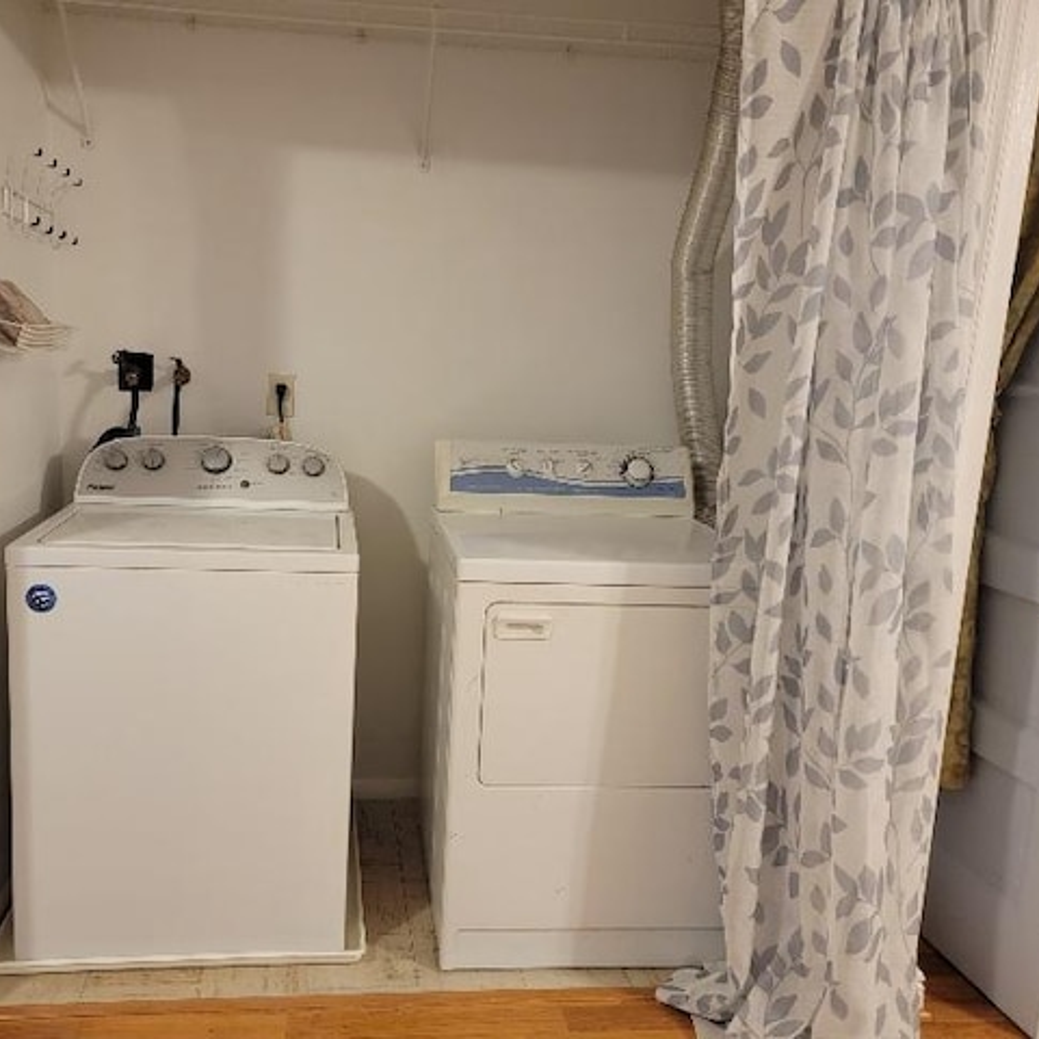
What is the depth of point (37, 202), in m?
2.053
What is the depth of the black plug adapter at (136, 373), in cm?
222.9
